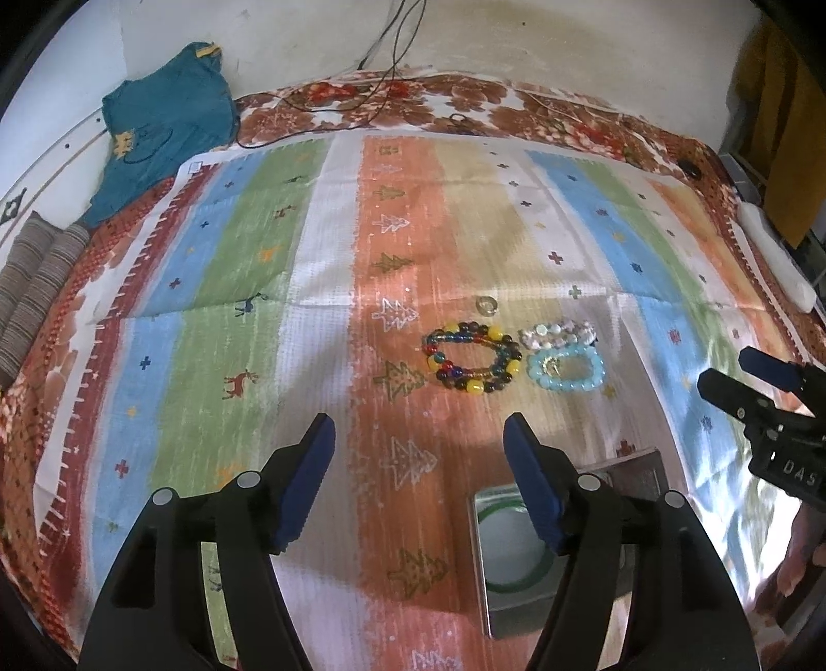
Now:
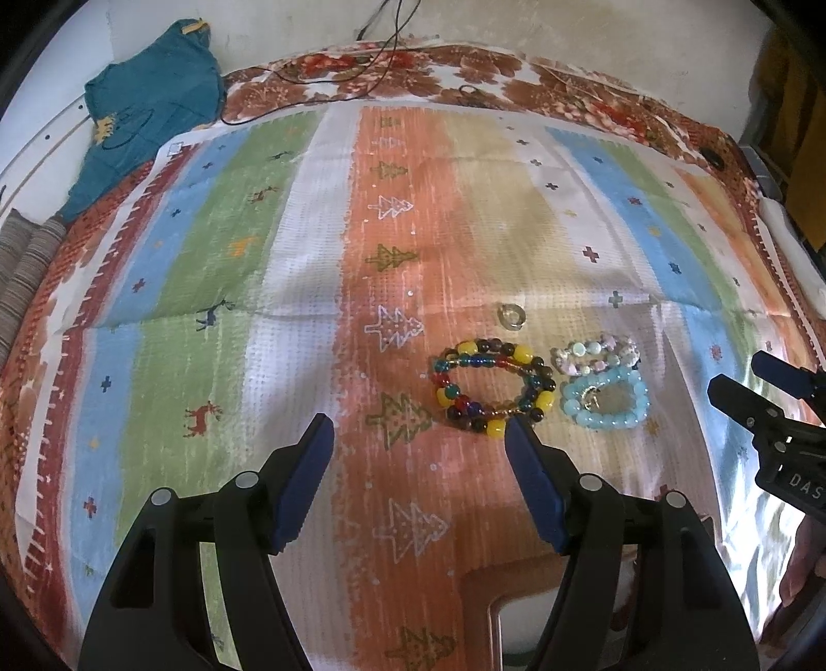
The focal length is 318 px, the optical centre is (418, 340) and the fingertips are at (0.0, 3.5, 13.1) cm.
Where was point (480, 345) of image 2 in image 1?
[462, 326]
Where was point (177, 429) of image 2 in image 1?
[216, 393]
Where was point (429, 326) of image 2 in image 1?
[422, 313]
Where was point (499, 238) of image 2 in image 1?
[478, 247]
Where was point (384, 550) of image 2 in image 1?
[387, 478]
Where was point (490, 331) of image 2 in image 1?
[470, 317]
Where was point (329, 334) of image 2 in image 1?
[344, 319]
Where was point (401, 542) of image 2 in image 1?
[401, 471]
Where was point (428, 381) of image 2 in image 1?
[421, 353]
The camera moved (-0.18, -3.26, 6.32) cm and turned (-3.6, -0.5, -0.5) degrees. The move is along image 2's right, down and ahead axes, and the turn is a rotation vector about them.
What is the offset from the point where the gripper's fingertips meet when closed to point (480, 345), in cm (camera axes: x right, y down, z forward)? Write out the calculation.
Match in image 1: (462, 326)
Lens distortion: small
With the camera's turn undone = (462, 326) rotated by (3.6, 0.5, 0.5) degrees = (465, 306)
Parallax in y = 306 - 345 = -39 px
Pixels from centre = 306 - 340 = -34 px
Depth = (focal length × move down - pixels from centre × move ahead) / parallax = (318 × (-3.26) - (-34) × 6.32) / (-39) = (-1036.68 - (-214.88)) / (-39) = -821.8 / (-39) = 21.1 cm
Right of the camera = (x - centre x) × depth / focal length = (480 - 418) × 21.1 / 318 = 4.1 cm
Down from the camera = (y - centre y) × depth / focal length = (345 - 340) × 21.1 / 318 = 0.3 cm
Offset = (right, down, depth) - fingertips = (4.1, 0.3, 21.1) - (0.0, 3.5, 13.1) = (4.1, -3.2, 8.0) cm
Between the fingers? no
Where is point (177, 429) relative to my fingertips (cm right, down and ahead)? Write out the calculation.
Match in image 1: (216, 393)
Lens distortion: too large to triangulate
Depth by eye ≈ 16.5 cm
Right of the camera ≈ -16.5 cm
Down from the camera ≈ 6.1 cm
Offset = (right, down, depth) - fingertips = (-16.5, 6.1, 16.5) - (0.0, 3.5, 13.1) = (-16.5, 2.6, 3.4) cm
Between the fingers? no
